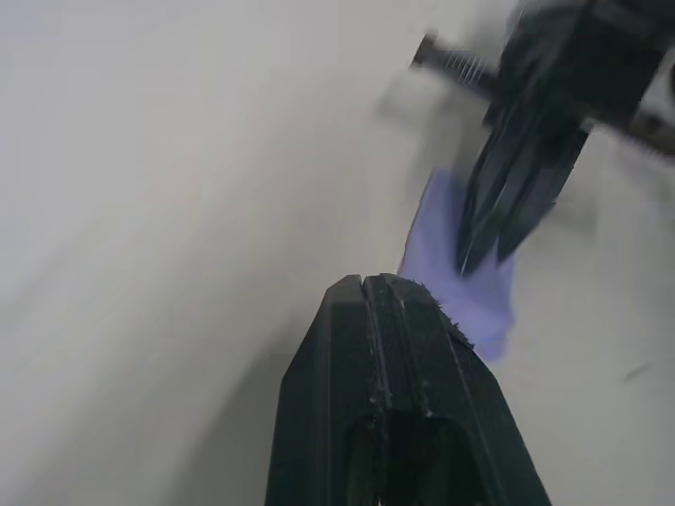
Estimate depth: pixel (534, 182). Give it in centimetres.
16.0 centimetres, roughly.

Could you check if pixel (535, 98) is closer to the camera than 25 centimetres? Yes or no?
Yes.

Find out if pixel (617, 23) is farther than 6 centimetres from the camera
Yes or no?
Yes.

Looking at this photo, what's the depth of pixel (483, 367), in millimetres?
It's 67 millimetres away.

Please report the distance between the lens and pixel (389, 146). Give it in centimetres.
Close to 20.4 centimetres.

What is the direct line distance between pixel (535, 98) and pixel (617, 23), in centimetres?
Straight line: 3.2 centimetres.

